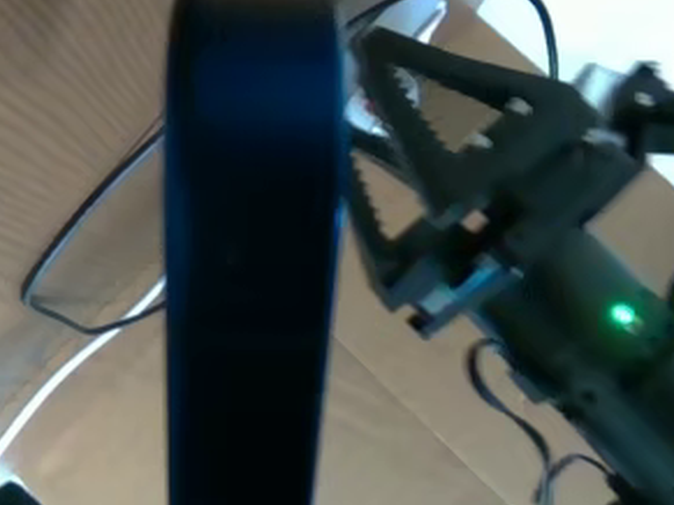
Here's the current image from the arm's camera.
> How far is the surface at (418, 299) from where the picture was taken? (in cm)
30.8 cm
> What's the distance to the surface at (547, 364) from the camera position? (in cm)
28.2 cm
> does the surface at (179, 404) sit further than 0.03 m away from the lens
Yes
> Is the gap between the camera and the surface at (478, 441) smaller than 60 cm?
No
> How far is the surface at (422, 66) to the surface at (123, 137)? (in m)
0.120 m
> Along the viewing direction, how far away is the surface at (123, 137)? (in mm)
303 mm
